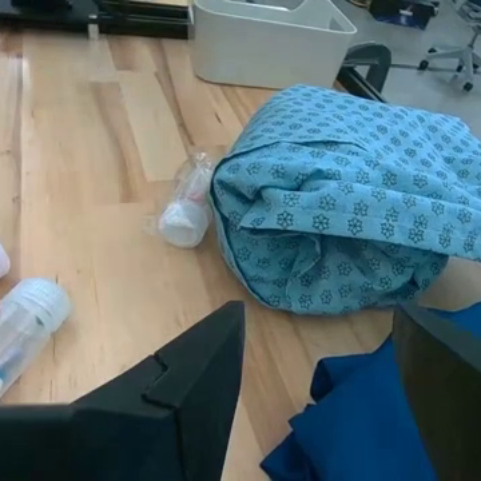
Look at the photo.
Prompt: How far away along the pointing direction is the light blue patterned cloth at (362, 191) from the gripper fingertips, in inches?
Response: 5.3 in

